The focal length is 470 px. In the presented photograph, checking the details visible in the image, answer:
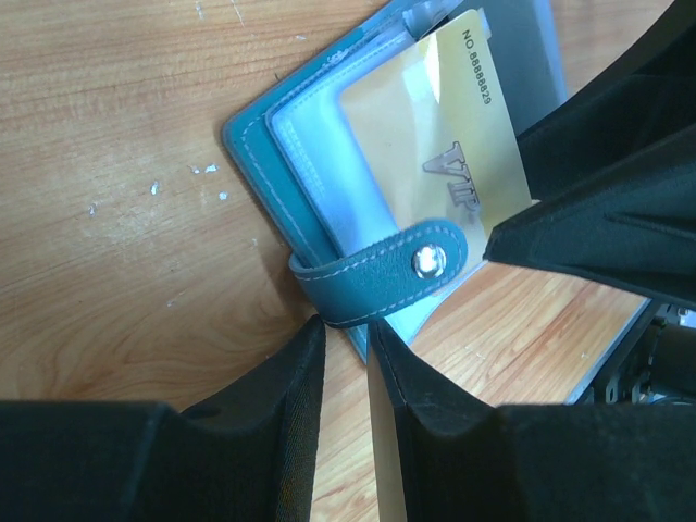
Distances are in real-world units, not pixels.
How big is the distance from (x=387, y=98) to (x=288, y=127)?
0.037 meters

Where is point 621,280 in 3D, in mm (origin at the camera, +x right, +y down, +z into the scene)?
(86, 6, 148)

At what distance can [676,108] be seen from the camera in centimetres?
16.0

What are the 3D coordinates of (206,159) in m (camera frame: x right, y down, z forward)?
(-0.036, -0.026, 0.120)

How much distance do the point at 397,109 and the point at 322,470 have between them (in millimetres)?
125

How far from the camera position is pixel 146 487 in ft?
0.102

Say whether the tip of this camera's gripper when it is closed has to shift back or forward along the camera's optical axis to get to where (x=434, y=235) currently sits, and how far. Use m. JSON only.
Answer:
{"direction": "back", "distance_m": 0.026}

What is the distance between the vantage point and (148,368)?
116 millimetres

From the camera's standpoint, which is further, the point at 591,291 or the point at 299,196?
the point at 591,291

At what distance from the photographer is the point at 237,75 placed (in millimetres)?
122

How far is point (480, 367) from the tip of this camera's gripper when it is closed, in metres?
0.109

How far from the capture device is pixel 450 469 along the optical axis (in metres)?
0.047

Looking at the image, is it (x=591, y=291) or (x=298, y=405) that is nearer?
(x=298, y=405)

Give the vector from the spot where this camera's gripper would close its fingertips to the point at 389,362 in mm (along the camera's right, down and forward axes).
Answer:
(11, 2, -47)

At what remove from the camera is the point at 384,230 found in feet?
0.504

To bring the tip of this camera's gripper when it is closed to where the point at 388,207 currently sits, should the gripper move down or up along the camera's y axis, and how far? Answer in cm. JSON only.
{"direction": "up", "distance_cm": 3.7}

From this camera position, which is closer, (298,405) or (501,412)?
(501,412)

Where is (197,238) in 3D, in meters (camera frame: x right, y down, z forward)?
(-0.039, -0.006, 0.121)

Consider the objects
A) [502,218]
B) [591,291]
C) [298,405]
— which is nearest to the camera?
[298,405]

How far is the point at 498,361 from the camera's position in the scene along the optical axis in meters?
0.241

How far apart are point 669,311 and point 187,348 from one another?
46.9 cm

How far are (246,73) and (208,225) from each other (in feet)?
0.136

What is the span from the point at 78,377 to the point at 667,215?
161 millimetres

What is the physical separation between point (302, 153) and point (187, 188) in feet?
0.105

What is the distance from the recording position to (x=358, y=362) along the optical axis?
169mm

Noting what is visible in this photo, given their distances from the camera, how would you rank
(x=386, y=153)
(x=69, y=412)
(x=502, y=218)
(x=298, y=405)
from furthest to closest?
1. (x=502, y=218)
2. (x=386, y=153)
3. (x=298, y=405)
4. (x=69, y=412)

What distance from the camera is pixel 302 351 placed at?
111mm
